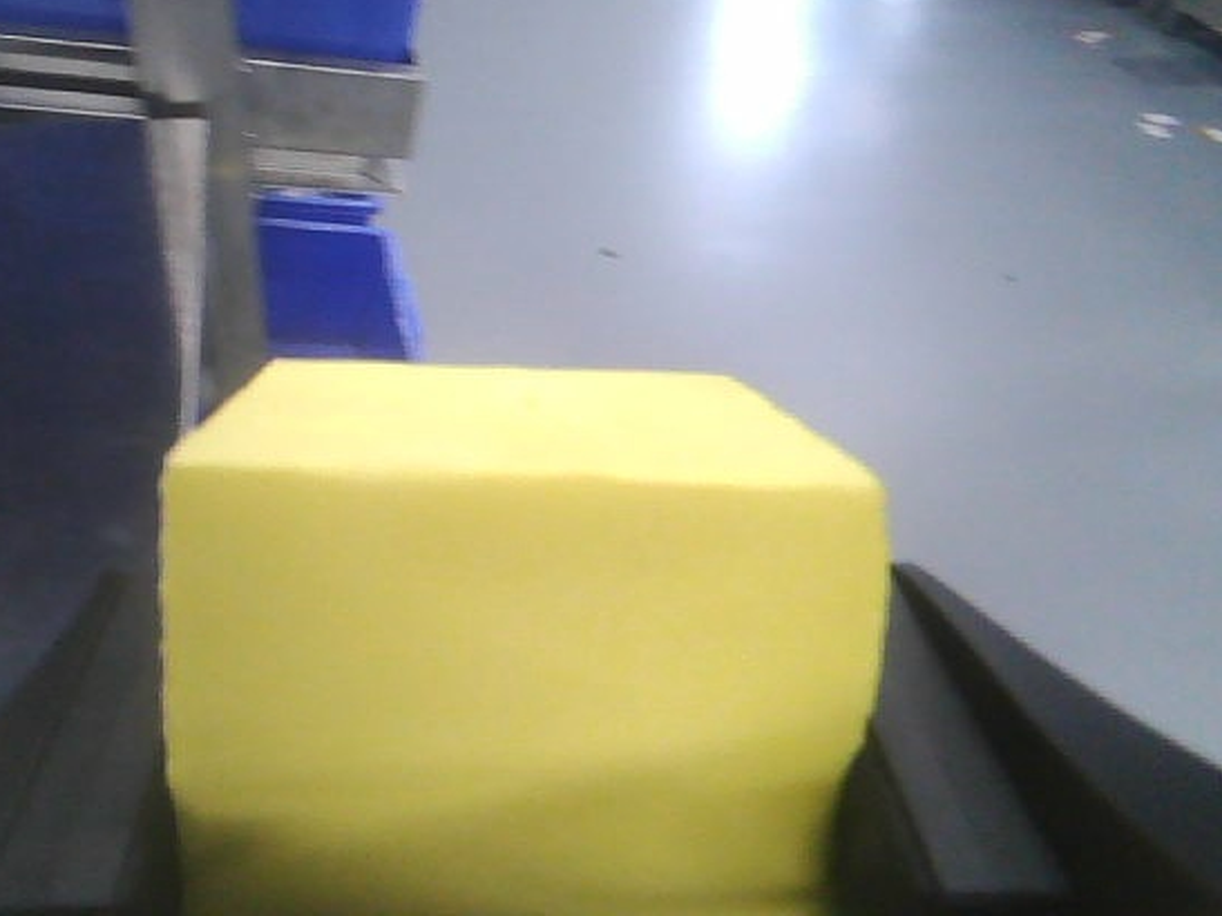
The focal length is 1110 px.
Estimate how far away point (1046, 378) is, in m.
1.730
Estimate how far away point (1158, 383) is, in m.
1.727
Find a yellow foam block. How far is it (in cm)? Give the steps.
Location: (526, 637)
Opposite edges: (166, 638), (881, 638)
Size in the image = 881 - 166 = 715 px
Actual size ~ 5.3 cm
Depth = focal length * actual size / size in the image = 1110 * 5.3 / 715 = 8.2 cm
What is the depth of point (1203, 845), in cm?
6.4
